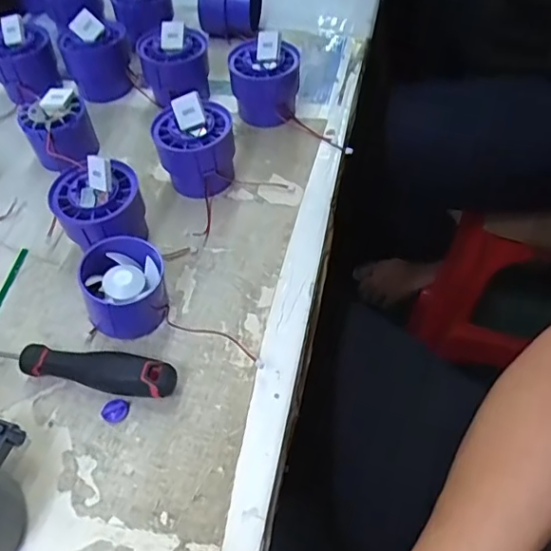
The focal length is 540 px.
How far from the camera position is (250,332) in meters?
0.335

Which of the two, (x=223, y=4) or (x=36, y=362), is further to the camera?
(x=223, y=4)

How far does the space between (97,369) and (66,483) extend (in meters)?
0.060

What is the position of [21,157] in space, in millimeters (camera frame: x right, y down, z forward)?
(-204, -95, 438)

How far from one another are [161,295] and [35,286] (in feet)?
0.314

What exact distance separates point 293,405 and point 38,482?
5.58 inches

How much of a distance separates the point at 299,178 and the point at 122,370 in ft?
0.631

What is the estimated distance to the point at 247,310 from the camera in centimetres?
34.4

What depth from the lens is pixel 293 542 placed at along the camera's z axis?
1.511ft

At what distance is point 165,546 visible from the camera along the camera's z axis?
26.5cm

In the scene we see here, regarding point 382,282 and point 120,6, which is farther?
point 382,282

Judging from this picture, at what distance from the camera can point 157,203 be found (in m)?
0.403

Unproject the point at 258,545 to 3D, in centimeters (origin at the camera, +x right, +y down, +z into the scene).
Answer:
(-0.8, 13.1, 26.4)

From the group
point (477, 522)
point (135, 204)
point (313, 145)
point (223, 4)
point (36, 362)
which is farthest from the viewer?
point (223, 4)

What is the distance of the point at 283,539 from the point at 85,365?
0.258 meters

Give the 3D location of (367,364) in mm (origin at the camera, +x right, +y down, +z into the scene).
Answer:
(77, 75, 459)

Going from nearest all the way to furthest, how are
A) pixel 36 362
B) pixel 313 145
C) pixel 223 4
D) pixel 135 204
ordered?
pixel 36 362, pixel 135 204, pixel 313 145, pixel 223 4

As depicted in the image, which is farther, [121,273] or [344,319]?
[344,319]

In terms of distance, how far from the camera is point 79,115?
0.402 m

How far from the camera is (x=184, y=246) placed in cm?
37.3

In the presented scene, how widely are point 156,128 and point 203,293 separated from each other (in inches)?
4.84

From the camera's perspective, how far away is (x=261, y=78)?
1.341 feet

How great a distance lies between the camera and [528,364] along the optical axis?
1.040ft
